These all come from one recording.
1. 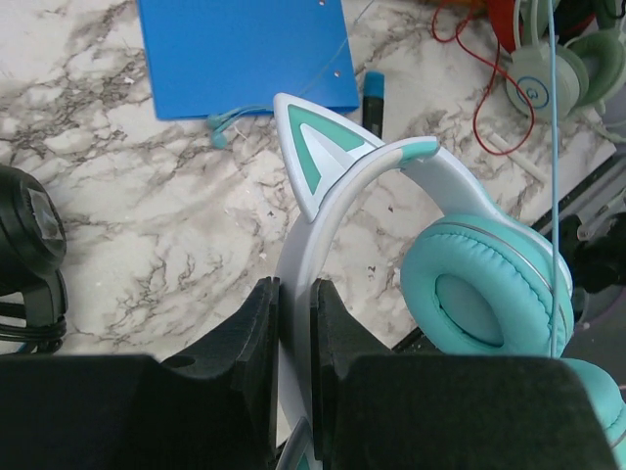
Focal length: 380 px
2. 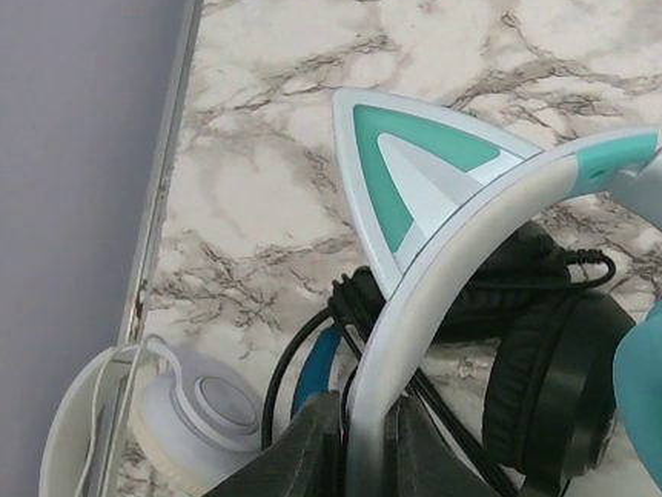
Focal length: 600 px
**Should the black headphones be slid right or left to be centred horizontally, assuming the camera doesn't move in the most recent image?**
Left.

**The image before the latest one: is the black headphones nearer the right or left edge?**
Left.

